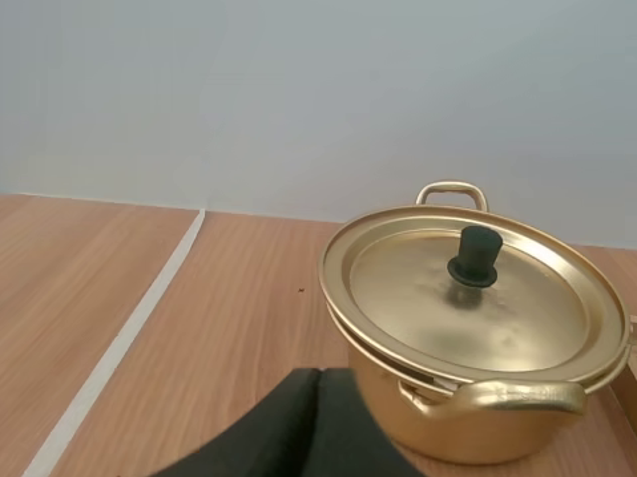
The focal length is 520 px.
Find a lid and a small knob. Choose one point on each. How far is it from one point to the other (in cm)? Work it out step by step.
Lid: pixel (468, 295), depth ≈ 27.4 cm
Small knob: pixel (471, 267), depth ≈ 27.9 cm
Gap across the image ≈ 1.5 cm
Depth gap = 27.9 − 27.4 = 0.5 cm
Total distance = √(gap across the image² + depth gap²) = √(1.5² + 0.5²) = 1.6 cm
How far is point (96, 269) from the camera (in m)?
0.399
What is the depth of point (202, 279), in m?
0.400
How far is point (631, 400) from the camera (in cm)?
31.2
